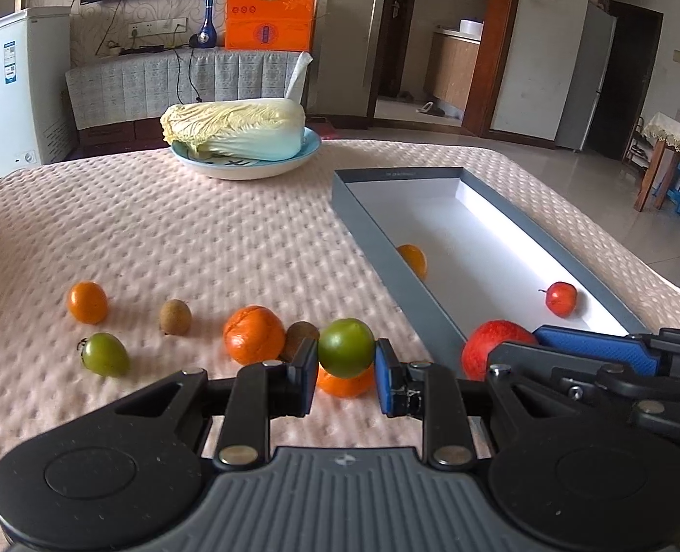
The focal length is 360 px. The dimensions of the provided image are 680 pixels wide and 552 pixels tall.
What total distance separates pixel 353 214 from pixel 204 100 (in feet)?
5.033

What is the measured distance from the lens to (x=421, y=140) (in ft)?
7.448

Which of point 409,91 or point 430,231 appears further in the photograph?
point 409,91

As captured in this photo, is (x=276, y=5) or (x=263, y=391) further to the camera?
(x=276, y=5)

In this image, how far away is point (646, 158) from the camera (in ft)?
8.889

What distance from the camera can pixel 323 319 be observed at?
0.859ft

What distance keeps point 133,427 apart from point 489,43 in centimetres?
291.6

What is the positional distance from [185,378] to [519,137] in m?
3.158

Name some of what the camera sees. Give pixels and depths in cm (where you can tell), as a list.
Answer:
- tray (387, 229)
- green fruit (346, 354): 14.5 cm

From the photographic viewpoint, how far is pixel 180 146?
42.5cm

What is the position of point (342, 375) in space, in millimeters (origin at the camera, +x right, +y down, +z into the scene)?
(1, 42, 148)

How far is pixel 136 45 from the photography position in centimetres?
148.8

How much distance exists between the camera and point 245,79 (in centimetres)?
147.8

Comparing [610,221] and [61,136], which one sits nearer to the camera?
[61,136]

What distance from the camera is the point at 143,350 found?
0.709 ft

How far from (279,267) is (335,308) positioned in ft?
0.206

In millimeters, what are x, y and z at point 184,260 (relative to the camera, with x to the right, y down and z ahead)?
(-135, -13, 294)

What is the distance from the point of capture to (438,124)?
2.587 m
